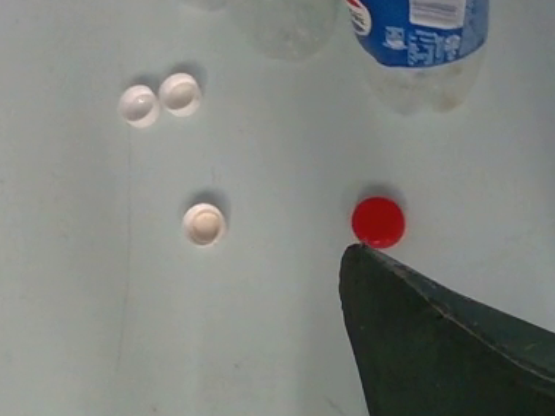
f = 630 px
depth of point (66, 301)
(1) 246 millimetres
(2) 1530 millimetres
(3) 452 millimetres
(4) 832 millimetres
(3)
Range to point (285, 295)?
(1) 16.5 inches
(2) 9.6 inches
(1)
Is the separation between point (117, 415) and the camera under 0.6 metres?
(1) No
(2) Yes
(2)
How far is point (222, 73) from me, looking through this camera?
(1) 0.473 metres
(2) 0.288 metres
(1)
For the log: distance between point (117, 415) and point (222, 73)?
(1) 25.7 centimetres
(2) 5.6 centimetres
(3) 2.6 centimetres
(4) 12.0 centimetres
(1)
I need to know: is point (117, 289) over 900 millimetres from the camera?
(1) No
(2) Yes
(1)
